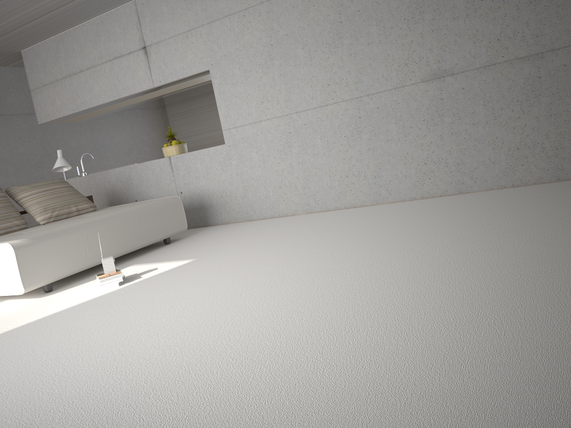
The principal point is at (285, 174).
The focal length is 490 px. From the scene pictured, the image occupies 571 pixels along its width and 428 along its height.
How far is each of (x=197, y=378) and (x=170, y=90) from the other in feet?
18.8

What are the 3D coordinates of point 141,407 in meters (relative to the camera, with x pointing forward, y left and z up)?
(1.82, 0.53, -0.86)

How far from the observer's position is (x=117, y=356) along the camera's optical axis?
2.39 meters

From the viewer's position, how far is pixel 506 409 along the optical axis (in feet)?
4.45

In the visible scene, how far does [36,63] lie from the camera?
25.1ft

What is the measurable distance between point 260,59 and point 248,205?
1.79 meters

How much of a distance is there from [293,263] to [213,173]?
307 centimetres

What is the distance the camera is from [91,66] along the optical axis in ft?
23.3

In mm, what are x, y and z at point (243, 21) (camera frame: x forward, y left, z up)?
(5837, 499, 1814)

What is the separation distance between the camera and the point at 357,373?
5.70 ft

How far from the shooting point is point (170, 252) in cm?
511

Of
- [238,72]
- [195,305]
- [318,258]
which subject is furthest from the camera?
[238,72]

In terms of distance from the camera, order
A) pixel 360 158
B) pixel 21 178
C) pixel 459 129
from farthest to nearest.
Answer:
pixel 21 178 → pixel 360 158 → pixel 459 129

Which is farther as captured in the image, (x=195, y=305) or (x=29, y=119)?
(x=29, y=119)

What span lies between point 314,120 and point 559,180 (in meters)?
2.52

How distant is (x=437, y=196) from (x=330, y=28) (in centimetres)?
213

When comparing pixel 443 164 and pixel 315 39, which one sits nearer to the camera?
pixel 443 164

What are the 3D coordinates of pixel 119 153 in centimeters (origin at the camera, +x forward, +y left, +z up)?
(1035, 348, 44)

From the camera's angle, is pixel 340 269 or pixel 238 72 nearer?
pixel 340 269

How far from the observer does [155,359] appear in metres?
2.25

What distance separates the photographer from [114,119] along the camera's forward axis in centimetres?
1036

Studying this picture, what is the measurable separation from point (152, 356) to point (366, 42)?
394 cm

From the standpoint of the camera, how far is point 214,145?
11.3 metres
